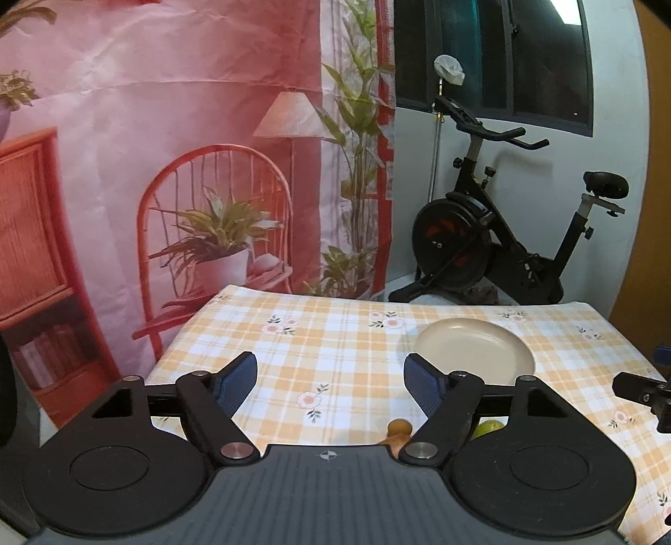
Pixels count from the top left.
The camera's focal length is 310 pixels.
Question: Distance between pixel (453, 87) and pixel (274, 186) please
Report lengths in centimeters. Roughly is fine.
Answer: about 153 centimeters

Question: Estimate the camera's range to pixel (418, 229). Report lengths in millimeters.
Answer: about 1619 millimeters

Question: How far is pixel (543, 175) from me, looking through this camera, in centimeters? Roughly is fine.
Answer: about 120 centimeters

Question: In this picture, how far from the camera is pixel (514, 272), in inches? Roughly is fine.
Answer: about 48 inches

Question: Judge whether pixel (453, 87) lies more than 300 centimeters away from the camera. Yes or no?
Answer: no

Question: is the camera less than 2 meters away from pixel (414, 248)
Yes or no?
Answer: yes

